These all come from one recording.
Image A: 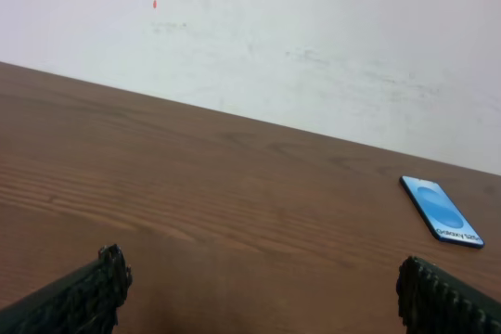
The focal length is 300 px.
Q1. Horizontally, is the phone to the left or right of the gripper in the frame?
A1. Right

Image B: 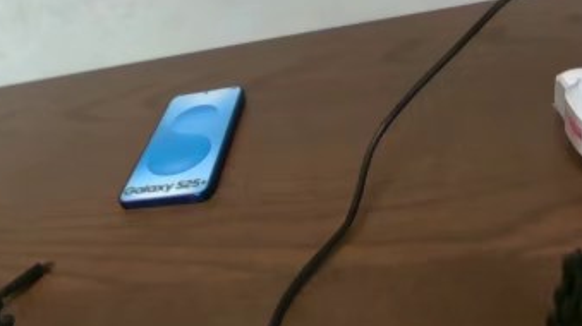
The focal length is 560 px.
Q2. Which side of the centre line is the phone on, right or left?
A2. Left

